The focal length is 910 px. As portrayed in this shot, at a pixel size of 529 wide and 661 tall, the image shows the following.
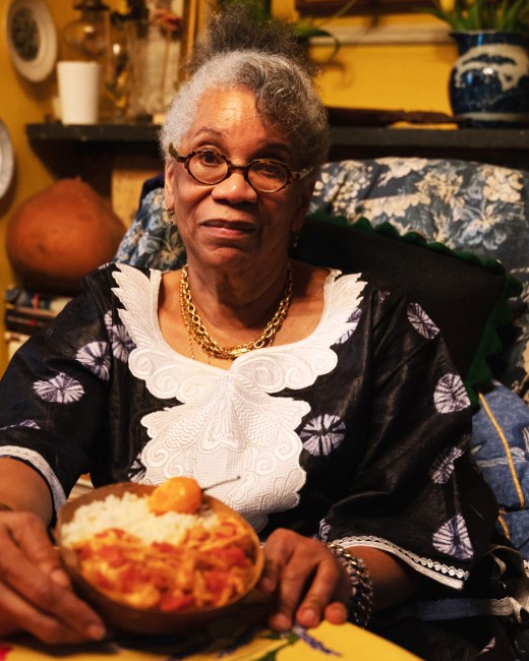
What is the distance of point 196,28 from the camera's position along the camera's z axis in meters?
3.17

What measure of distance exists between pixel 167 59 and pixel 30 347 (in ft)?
6.20

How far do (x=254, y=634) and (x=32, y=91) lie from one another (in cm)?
268

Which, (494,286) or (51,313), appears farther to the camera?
(51,313)

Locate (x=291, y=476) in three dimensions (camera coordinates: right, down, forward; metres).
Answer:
(0.04, 0.22, 1.36)

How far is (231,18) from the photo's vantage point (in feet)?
5.10

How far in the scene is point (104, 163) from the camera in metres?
3.39

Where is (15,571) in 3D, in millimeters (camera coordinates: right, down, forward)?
(-237, 229, 854)

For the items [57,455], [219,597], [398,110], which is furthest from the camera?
[398,110]

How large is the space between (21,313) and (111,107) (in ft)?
2.79

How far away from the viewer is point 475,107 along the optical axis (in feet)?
8.12

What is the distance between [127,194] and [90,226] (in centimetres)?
35

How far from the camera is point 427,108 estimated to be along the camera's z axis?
2838mm

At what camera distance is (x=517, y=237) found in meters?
1.93

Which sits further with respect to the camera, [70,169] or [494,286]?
[70,169]

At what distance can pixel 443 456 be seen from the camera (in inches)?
54.7

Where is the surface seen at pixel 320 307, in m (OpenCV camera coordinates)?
(0.09, -0.04, 1.53)

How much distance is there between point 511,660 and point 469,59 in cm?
172

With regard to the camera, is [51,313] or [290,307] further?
[51,313]

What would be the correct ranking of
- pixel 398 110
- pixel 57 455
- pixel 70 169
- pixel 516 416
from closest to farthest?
pixel 57 455
pixel 516 416
pixel 398 110
pixel 70 169

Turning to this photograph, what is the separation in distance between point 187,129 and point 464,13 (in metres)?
1.43

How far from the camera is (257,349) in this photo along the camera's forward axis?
57.6 inches

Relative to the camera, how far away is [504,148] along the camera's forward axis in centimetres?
251
